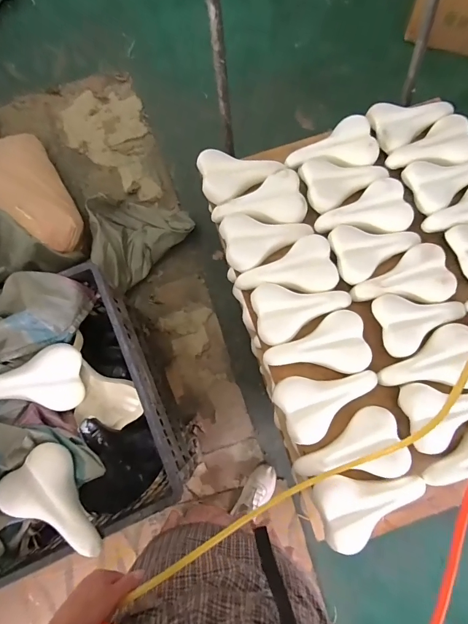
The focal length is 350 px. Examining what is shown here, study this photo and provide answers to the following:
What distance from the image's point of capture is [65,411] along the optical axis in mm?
854

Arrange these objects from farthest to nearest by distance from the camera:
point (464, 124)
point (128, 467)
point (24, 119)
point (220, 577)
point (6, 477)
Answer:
point (24, 119) > point (464, 124) > point (128, 467) > point (6, 477) > point (220, 577)

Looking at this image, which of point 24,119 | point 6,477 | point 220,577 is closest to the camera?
point 220,577

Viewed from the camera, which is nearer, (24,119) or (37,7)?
(24,119)

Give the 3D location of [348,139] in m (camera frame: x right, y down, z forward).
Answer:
(0.320, -0.480, 1.007)

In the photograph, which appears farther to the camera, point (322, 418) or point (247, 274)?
point (247, 274)

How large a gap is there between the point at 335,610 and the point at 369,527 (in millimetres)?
531

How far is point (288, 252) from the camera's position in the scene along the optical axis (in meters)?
0.954

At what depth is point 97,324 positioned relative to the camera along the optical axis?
97.3cm

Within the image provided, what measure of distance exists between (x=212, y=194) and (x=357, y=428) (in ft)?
2.333

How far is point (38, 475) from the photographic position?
751mm

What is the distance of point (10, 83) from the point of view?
64.90 inches

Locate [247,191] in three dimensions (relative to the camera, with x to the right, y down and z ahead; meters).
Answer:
(0.038, -0.331, 0.990)

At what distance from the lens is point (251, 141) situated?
1342 millimetres

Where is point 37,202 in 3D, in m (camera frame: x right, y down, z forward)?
(-0.628, -0.347, 1.145)

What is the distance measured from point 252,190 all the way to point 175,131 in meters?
0.722

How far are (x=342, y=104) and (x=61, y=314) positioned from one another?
1522 mm

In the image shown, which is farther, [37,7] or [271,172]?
[37,7]

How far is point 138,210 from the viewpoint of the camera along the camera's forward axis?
1.394 m

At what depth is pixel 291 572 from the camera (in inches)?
24.65

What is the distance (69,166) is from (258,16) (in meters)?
1.124

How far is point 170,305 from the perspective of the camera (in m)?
1.347

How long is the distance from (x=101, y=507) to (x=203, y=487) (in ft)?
1.362
